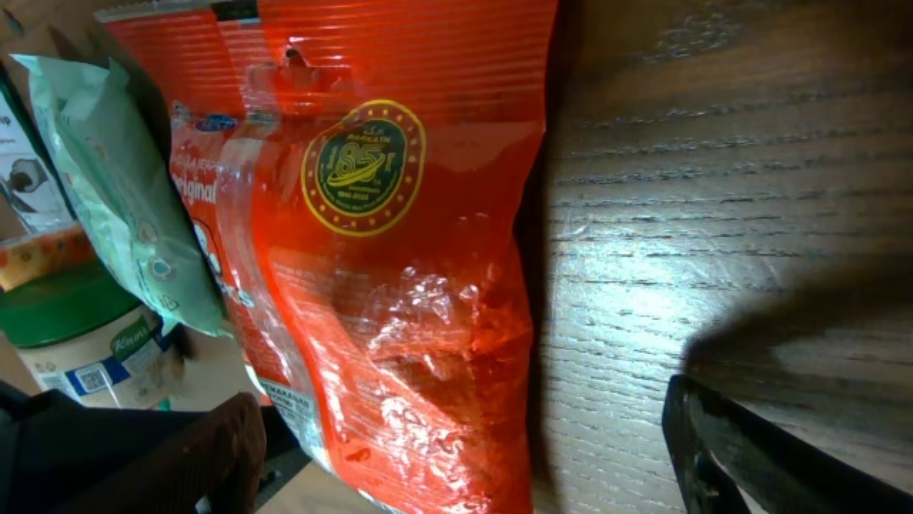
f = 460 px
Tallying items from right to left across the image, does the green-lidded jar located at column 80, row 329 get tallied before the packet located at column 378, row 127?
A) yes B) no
B) no
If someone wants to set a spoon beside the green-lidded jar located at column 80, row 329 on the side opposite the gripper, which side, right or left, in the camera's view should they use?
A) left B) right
A) left
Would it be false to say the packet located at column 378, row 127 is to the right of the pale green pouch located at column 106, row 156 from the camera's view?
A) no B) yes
A) no
